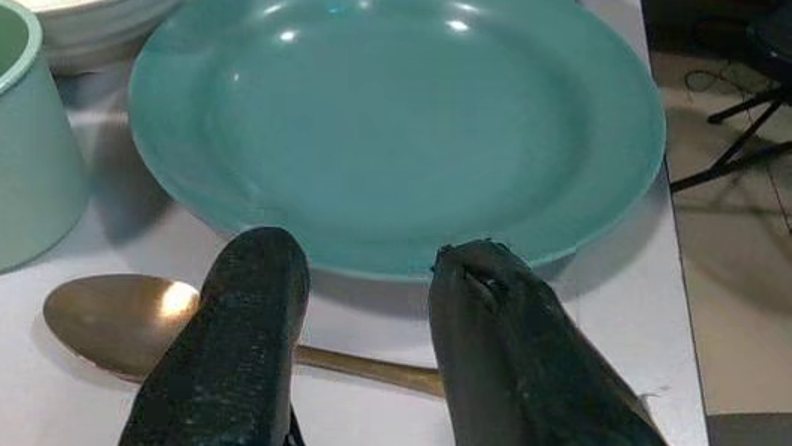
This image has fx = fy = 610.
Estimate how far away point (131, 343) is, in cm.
22.1
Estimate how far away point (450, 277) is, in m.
0.091
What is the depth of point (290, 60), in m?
0.324
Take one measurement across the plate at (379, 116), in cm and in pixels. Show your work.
Actual span ~ 22.5 cm
Edges: (131, 116), (662, 116)
Span in the image = 662 - 131 = 531 px
